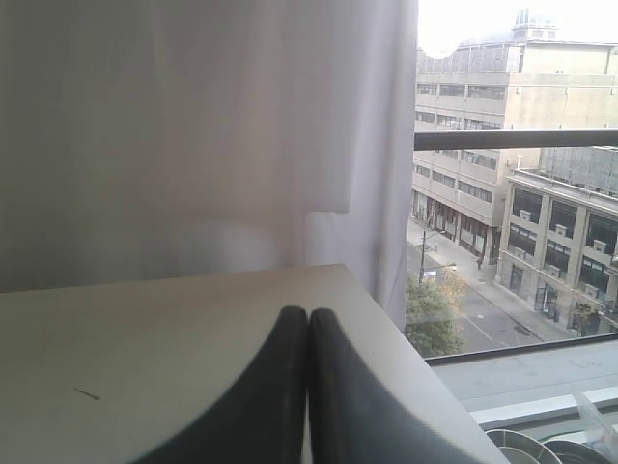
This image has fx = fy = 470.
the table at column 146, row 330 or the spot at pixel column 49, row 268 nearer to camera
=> Of the two, the table at column 146, row 330 and the spot at pixel column 49, row 268, the one nearest the camera is the table at column 146, row 330.
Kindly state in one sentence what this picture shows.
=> The picture shows a robotic gripper's dark fingers above a pale tabletop, beside a curtain and a window with a view of city buildings.
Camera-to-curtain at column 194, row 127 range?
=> The camera sees the curtain at column 194, row 127 at a depth of 26.4 inches.
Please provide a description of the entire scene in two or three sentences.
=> A pale, largely bare flat surface extends beneath a dark two-pronged gripper, with a whitish curtain hanging behind it. To the right, a window overlooks a street lined with multi-storey buildings and some foliage. A few partly visible round objects and a piece of translucent material lie near the lower right corner.
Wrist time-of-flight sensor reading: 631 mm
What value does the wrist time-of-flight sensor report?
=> 631 mm
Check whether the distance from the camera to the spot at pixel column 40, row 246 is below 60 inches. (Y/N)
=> Y
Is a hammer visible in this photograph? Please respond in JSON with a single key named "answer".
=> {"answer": "no"}
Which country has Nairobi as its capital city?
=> Kenya
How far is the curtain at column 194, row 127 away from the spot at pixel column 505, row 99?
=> Measured in 3D, the distance from the curtain at column 194, row 127 to the spot at pixel column 505, row 99 is 26.8 inches.
